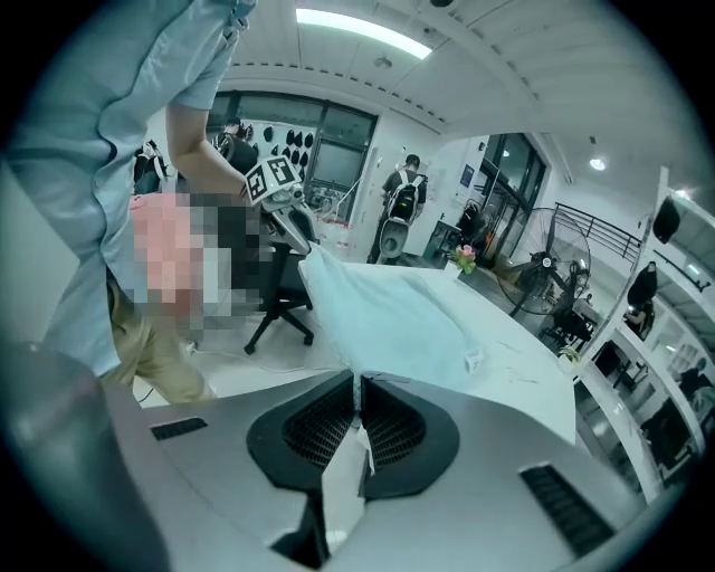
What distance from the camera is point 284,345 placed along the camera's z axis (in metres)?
1.043

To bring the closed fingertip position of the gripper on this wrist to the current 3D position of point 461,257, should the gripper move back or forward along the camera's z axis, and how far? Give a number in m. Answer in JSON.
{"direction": "forward", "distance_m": 0.505}

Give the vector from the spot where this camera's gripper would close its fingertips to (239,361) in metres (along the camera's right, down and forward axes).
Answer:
(-0.704, 0.381, 0.736)

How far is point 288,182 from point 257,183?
0.057m

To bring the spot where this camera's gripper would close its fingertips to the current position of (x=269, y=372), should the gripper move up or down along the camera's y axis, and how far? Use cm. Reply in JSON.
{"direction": "down", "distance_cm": 43.6}

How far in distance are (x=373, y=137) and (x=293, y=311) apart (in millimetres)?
3017

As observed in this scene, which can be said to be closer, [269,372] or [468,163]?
[269,372]

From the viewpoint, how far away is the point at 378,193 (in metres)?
2.438

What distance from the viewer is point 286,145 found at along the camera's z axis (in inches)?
90.38

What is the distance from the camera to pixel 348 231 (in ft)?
8.777

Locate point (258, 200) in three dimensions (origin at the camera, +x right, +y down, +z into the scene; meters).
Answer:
(-0.177, -0.157, 0.253)

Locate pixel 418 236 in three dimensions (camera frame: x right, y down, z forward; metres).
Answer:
(1.094, -0.964, 2.919)

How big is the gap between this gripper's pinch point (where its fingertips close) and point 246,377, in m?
1.028

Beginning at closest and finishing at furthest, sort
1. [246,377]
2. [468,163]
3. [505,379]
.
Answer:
1. [505,379]
2. [246,377]
3. [468,163]

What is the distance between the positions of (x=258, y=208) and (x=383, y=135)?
3227 millimetres

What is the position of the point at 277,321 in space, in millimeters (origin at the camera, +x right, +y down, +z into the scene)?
(-612, 245, 1195)

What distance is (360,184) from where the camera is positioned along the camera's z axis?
2.722 m

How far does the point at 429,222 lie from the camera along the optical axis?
283.3 cm

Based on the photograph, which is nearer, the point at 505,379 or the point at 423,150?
the point at 505,379

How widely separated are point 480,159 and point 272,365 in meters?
4.877

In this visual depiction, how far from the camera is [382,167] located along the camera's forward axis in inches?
87.83

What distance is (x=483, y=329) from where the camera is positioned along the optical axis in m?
0.388

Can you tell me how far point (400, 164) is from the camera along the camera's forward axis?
2.245 metres

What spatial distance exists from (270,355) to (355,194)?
116.32 inches

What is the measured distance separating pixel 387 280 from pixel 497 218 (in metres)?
5.529

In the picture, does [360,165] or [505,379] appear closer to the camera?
[505,379]

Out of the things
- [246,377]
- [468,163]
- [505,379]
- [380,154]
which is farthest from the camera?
[468,163]
